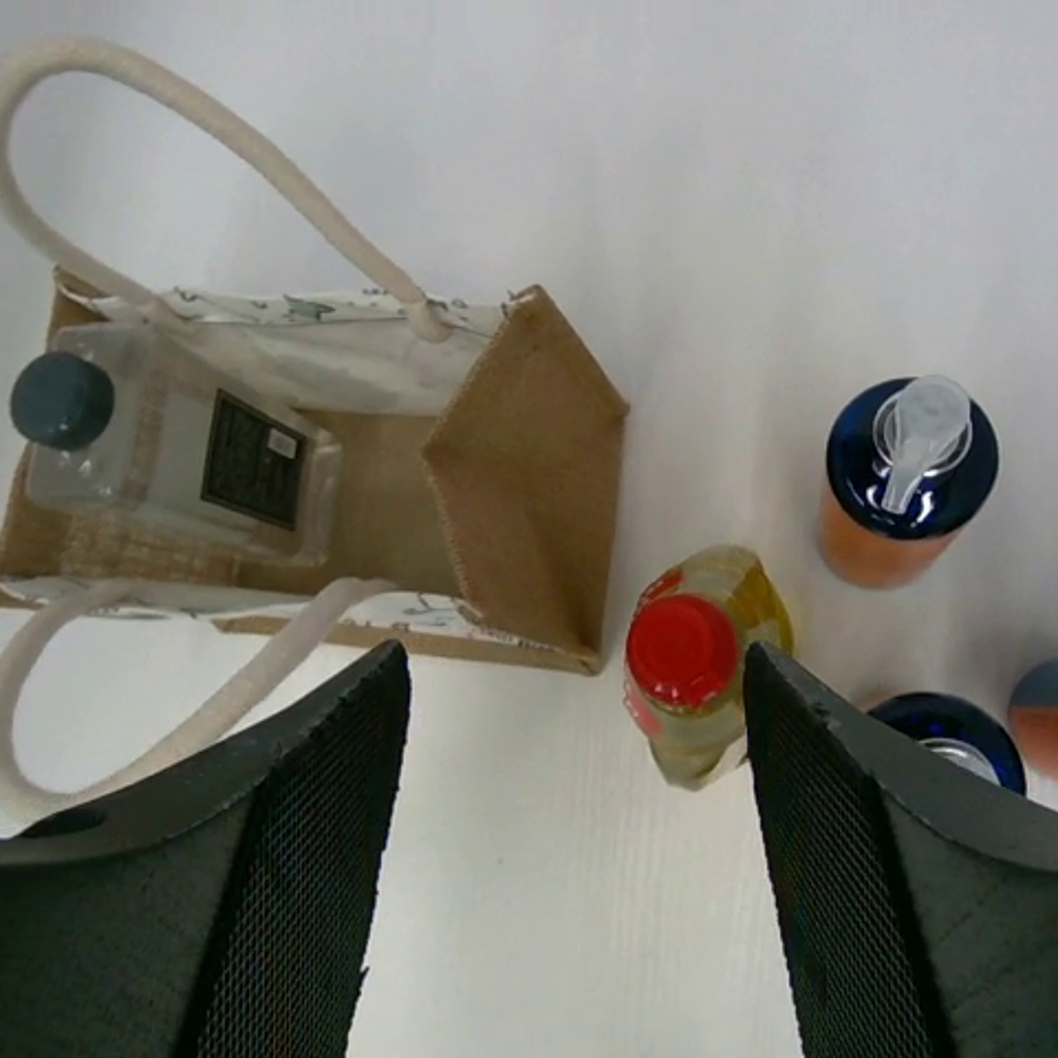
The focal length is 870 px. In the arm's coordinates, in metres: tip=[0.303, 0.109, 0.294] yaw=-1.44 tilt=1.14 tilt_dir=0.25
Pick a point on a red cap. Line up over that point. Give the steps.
Red cap: pixel (679, 649)
Spot straight below the gripper: (649, 688)
Offset right in the picture ≈ 0.009 m
Offset up in the picture ≈ 0.010 m
Picture right, in the arm's axes = (cos(yaw), sin(yaw)) = (cos(-1.44), sin(-1.44)) = (0.130, -0.991)
Picture up, in the arm's axes = (-sin(yaw), cos(yaw)) = (0.991, 0.130)
Move = offset right · picture right + offset up · picture up = 0.009 · (0.130, -0.991) + 0.010 · (0.991, 0.130) = (0.011, -0.008) m
New position = tip + move = (0.303, 0.109) + (0.011, -0.008) = (0.314, 0.101) m
Length of the move = √(0.011² + (-0.008)²) = 0.014 m
Lined up before moving (within 0.02 m)? 0.014 < 0.02, so yes
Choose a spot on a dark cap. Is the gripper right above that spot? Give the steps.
Dark cap: pixel (62, 395)
Spot straight below the gripper: (649, 688)
Offset right in the picture ≈ -0.218 m
Offset up in the picture ≈ 0.108 m
Picture right, in the arm's axes = (cos(yaw), sin(yaw)) = (cos(-1.44), sin(-1.44)) = (0.130, -0.991)
Picture up, in the arm's axes = (-sin(yaw), cos(yaw)) = (0.991, 0.130)
Move = offset right · picture right + offset up · picture up = -0.218 · (0.130, -0.991) + 0.108 · (0.991, 0.130) = (0.079, 0.230) m
New position = tip + move = (0.303, 0.109) + (0.079, 0.230) = (0.382, 0.339) m
Length of the move = √(0.079² + 0.230²) = 0.243 m
Lined up (within 0.02 m)? 0.243 ≥ 0.02, so no
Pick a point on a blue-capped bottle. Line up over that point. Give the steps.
Blue-capped bottle: pixel (911, 450)
Spot straight below the gripper: (649, 688)
Offset right in the picture ≈ 0.073 m
Offset up in the picture ≈ 0.067 m
Picture right, in the arm's axes = (cos(yaw), sin(yaw)) = (cos(-1.44), sin(-1.44)) = (0.130, -0.991)
Picture up, in the arm's axes = (-sin(yaw), cos(yaw)) = (0.991, 0.130)
Move = offset right · picture right + offset up · picture up = 0.073 · (0.130, -0.991) + 0.067 · (0.991, 0.130) = (0.076, -0.064) m
New position = tip + move = (0.303, 0.109) + (0.076, -0.064) = (0.379, 0.045) m
Length of the move = √(0.076² + (-0.064)²) = 0.099 m
Lined up before moving (within 0.02 m)? 0.099 ≥ 0.02, so no
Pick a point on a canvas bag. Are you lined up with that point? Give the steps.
Canvas bag: pixel (474, 417)
Spot straight below the gripper: (649, 688)
Offset right in the picture ≈ -0.073 m
Offset up in the picture ≈ 0.103 m
Picture right, in the arm's axes = (cos(yaw), sin(yaw)) = (cos(-1.44), sin(-1.44)) = (0.130, -0.991)
Picture up, in the arm's axes = (-sin(yaw), cos(yaw)) = (0.991, 0.130)
Move = offset right · picture right + offset up · picture up = -0.073 · (0.130, -0.991) + 0.103 · (0.991, 0.130) = (0.093, 0.086) m
New position = tip + move = (0.303, 0.109) + (0.093, 0.086) = (0.396, 0.195) m
Length of the move = √(0.093² + 0.086²) = 0.127 m
Lined up (within 0.02 m)? 0.127 ≥ 0.02, so no
